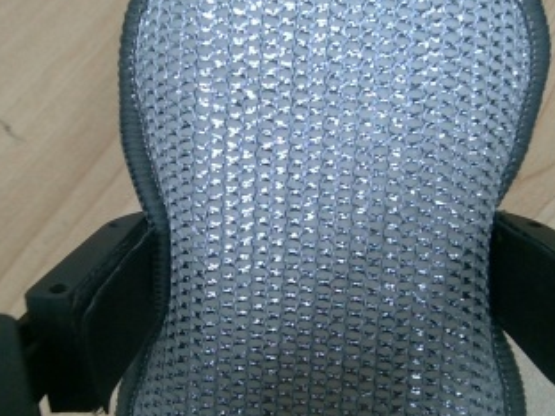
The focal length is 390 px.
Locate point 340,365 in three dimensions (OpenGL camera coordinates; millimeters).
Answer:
(13, -33, -82)

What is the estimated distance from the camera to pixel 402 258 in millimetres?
80

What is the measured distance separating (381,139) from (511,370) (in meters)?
0.058

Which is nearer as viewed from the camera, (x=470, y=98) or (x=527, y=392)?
(x=470, y=98)

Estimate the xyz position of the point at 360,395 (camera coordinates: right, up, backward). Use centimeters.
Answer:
(1.8, -4.0, -8.2)

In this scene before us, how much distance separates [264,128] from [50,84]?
0.132 meters

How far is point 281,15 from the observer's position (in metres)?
0.076

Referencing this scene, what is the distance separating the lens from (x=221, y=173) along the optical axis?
0.079m

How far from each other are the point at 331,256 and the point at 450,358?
3.4 cm

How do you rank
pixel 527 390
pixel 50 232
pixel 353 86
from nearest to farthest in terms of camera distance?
pixel 353 86 → pixel 527 390 → pixel 50 232

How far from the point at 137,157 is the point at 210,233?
2.3 cm

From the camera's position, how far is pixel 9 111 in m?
0.163

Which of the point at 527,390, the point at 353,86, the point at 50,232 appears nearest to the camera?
the point at 353,86

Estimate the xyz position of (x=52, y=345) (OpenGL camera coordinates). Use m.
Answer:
(-0.036, -0.022, -0.061)

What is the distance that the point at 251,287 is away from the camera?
0.262 ft

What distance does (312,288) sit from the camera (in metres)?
0.080

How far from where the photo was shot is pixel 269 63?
0.076 m

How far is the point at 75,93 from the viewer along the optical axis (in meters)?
0.160

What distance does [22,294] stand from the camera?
15.3cm

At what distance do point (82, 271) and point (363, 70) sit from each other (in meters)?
0.065
